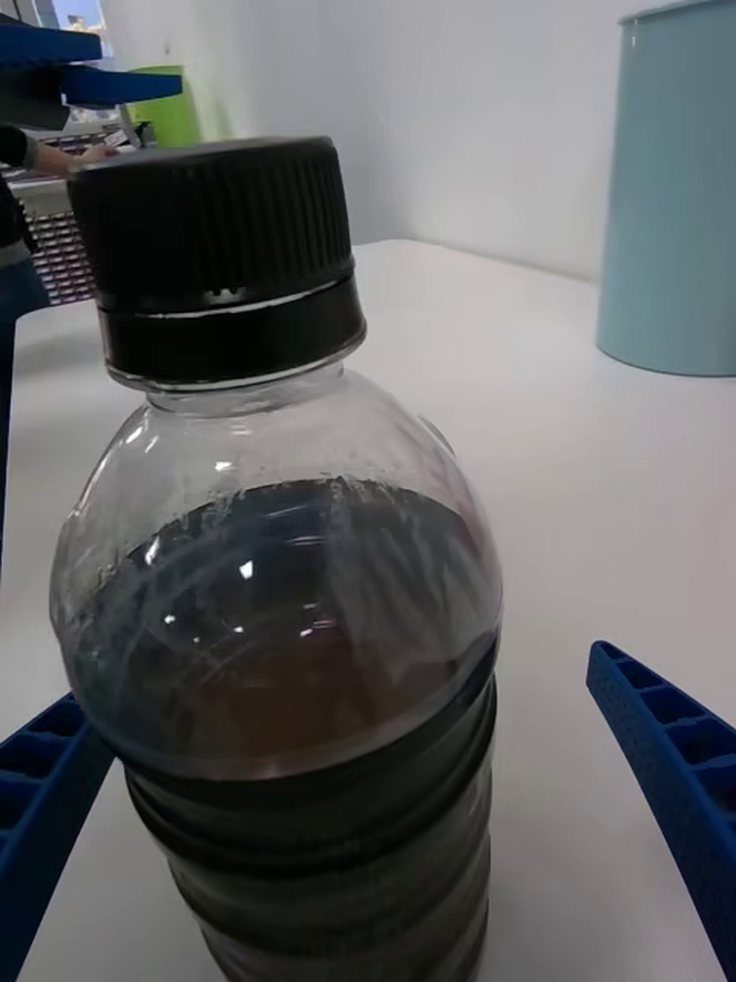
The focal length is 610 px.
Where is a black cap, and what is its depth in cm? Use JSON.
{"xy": [238, 257], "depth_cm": 6.8}
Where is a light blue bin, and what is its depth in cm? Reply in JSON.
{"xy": [670, 243], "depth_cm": 40.4}
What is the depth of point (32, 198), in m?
1.44
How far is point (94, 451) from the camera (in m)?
0.43
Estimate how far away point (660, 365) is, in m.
0.45
